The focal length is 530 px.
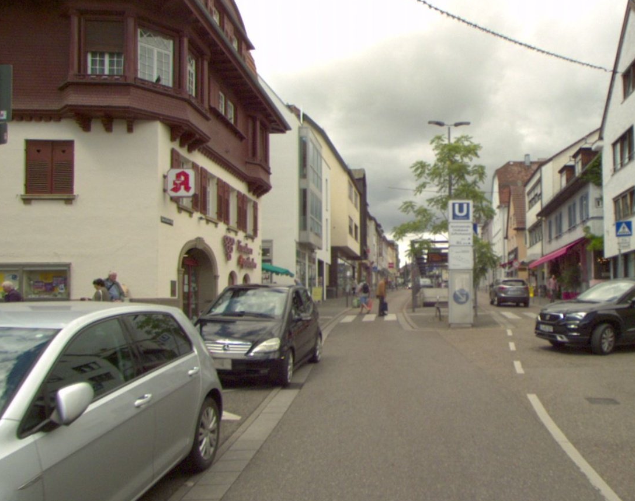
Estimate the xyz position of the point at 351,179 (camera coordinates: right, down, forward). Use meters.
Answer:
(3.27, -6.11, 46.88)

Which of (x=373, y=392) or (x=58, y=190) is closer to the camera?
(x=373, y=392)

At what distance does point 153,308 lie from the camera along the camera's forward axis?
1527 centimetres

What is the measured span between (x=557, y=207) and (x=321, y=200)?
16.9m

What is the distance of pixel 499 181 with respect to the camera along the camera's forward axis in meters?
66.9

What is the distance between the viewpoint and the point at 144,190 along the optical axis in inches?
616

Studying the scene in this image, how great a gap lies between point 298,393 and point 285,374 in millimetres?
416

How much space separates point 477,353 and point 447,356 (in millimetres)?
853

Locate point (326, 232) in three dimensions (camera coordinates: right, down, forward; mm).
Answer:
(953, -1286, 40050)

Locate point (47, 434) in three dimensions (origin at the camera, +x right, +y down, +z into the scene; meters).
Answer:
(-1.22, 0.86, 2.67)

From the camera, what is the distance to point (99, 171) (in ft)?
51.9

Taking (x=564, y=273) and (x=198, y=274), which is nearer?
(x=198, y=274)

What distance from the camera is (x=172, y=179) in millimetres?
15876

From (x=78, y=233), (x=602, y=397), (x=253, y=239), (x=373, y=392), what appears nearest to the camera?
(x=602, y=397)

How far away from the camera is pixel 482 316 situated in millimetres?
21757

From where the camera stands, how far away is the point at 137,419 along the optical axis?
357cm

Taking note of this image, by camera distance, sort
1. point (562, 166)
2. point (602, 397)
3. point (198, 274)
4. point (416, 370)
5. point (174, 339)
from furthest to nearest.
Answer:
point (562, 166) → point (198, 274) → point (416, 370) → point (602, 397) → point (174, 339)

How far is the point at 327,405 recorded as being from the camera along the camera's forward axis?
24.3 feet

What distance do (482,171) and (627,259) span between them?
368 inches

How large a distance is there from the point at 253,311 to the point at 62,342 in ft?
22.4

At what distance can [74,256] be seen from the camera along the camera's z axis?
51.5 ft

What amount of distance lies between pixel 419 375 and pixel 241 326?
315 cm

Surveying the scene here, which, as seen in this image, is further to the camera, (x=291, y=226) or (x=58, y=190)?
(x=291, y=226)
